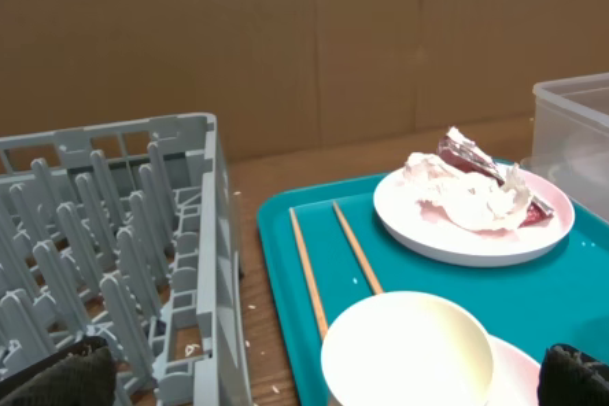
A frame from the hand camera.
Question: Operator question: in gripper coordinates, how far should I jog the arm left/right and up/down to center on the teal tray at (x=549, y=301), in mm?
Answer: Right by 169 millimeters and down by 144 millimeters.

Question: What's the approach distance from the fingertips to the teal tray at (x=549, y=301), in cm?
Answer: 20 centimeters.

